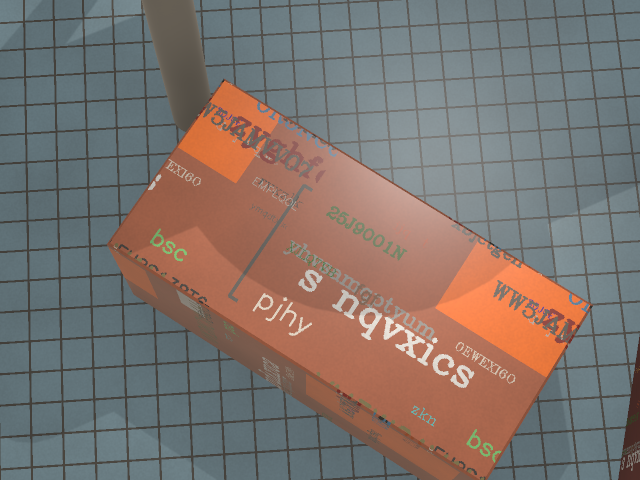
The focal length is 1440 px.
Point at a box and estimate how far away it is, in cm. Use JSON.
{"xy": [345, 289], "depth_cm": 43.1}
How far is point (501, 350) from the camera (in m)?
0.427
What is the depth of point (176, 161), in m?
0.441
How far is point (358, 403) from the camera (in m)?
0.423
